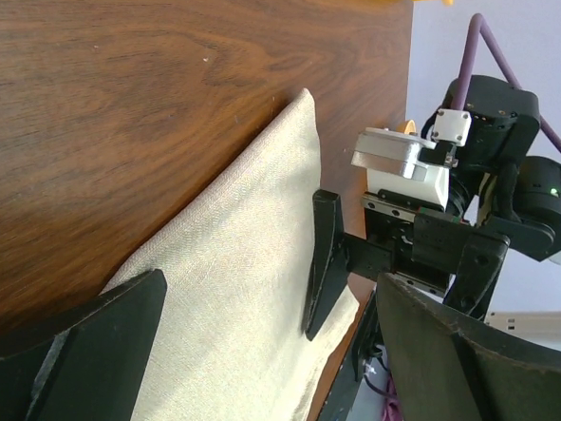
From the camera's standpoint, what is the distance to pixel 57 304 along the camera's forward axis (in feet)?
0.38

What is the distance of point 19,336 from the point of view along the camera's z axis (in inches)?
3.23

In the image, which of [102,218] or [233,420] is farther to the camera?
[233,420]

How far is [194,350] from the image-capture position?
0.18 metres

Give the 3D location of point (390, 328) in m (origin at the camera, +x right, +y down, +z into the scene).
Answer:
(0.038, 0.040, 0.125)

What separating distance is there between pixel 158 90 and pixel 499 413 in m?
0.14

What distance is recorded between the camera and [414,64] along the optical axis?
0.68 metres

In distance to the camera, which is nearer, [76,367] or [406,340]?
[76,367]

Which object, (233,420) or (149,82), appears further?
(233,420)

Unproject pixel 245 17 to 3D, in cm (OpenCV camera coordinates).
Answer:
(-1.8, -9.6, 18.7)

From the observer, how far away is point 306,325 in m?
0.31

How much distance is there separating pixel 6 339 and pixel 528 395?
0.10 metres

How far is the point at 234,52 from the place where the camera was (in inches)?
7.21

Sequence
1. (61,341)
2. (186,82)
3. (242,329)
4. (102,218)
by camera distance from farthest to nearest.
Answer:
1. (242,329)
2. (186,82)
3. (102,218)
4. (61,341)

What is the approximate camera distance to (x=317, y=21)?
0.868 ft

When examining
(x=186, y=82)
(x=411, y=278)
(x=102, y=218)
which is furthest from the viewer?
(x=411, y=278)

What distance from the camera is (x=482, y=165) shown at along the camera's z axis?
11.49 inches

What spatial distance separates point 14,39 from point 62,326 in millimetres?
75

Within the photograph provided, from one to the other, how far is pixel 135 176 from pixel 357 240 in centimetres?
21.7

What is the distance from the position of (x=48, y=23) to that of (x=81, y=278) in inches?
3.04

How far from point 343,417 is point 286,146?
42.9cm

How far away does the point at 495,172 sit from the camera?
0.30 m

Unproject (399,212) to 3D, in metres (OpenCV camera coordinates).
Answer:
(0.088, 0.001, 0.271)
